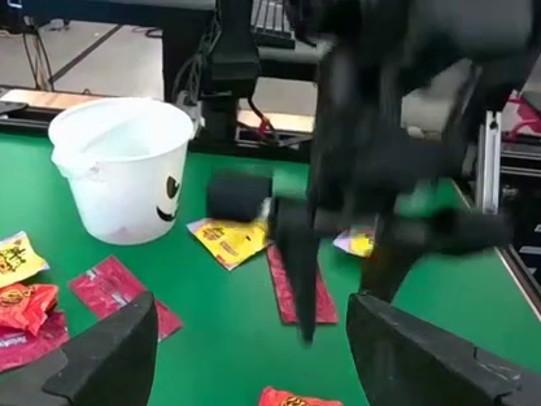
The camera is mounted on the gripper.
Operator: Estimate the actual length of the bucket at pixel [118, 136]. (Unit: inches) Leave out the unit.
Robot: 6.7
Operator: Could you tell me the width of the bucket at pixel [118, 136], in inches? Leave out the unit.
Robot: 4.7
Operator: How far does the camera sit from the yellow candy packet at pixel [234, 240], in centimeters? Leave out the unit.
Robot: 47.1
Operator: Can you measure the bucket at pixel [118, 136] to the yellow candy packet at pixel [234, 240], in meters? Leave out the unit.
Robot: 0.183
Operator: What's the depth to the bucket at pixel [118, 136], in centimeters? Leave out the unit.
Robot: 49.5
